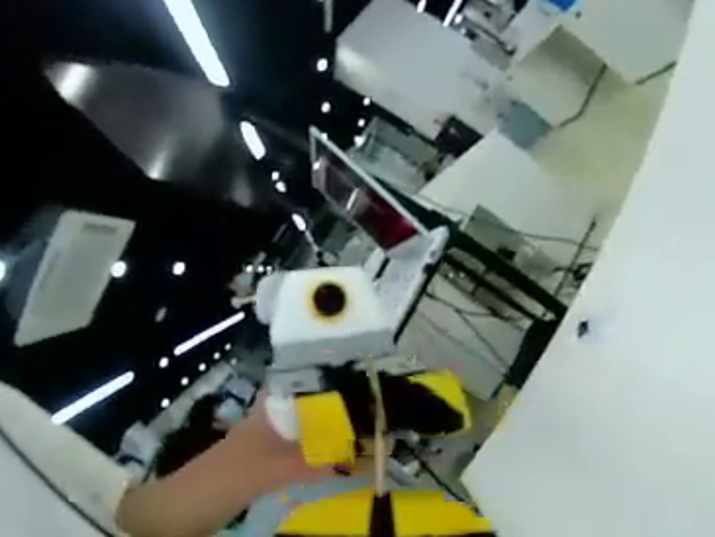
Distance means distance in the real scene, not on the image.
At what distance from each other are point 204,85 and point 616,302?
0.553 m

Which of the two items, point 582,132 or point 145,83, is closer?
point 145,83

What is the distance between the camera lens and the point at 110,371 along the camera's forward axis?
4207mm

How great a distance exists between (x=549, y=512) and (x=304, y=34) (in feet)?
14.928

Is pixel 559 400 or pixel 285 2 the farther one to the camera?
pixel 285 2

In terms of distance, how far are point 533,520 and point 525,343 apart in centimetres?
157.6

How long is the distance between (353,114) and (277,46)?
166.9cm

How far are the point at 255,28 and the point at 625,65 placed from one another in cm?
297.0

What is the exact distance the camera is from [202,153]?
2.293 ft

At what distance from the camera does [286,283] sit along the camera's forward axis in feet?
0.854

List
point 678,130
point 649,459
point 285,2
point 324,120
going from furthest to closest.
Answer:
point 324,120
point 285,2
point 678,130
point 649,459

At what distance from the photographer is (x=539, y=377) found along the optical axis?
46.0 cm

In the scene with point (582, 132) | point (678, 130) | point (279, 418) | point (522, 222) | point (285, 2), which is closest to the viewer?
point (279, 418)

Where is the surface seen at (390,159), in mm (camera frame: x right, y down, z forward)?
(397, -1349, 4946)

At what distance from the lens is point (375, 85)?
4.553 metres

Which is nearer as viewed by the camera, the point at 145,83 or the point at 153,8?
the point at 145,83

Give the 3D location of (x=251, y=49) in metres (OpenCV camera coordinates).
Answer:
(-0.988, -2.023, 3.315)

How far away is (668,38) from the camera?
1645mm

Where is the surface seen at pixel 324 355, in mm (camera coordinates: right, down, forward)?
(-21, 54, 252)

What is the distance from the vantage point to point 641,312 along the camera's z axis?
353 millimetres

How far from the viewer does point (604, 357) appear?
37.1 centimetres

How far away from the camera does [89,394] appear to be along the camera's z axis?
11.805ft

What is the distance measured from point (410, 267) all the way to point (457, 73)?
4.188 metres
